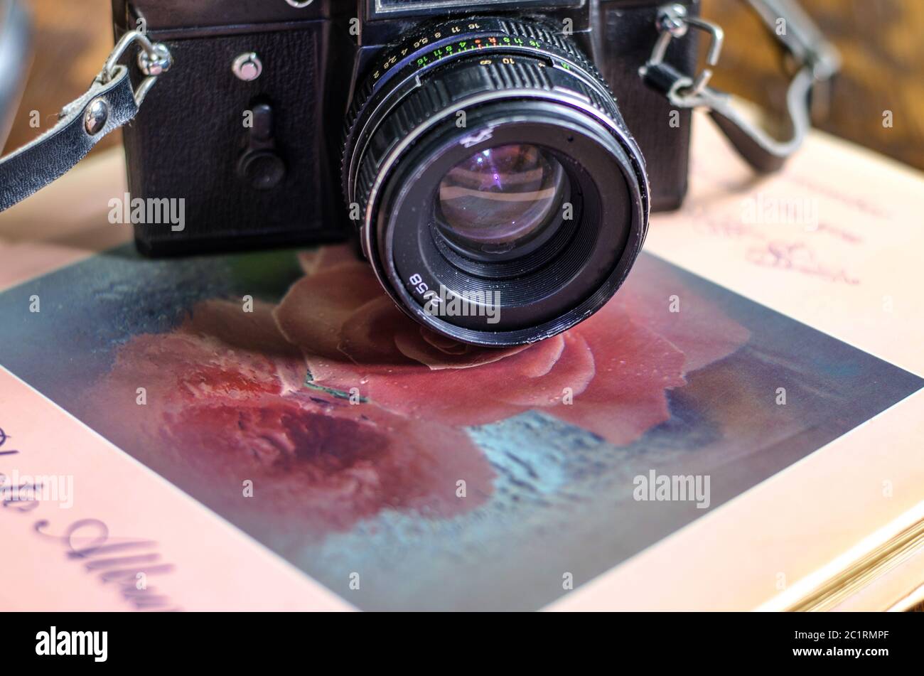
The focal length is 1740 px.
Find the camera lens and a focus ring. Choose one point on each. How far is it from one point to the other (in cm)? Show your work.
Camera lens: pixel (492, 181), depth ≈ 36.9 cm
Focus ring: pixel (467, 89), depth ≈ 34.5 cm
Offset across the image ≈ 1.7 cm
Depth offset = 36.9 − 34.5 = 2.4 cm
Straight-line distance = √(offset across the image² + depth offset²) = √(1.7² + 2.4²) = 2.9 cm
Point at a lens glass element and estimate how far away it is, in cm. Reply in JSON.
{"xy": [502, 200], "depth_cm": 37.4}
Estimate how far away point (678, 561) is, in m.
0.33
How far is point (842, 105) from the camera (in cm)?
50.1
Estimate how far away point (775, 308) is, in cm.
39.6
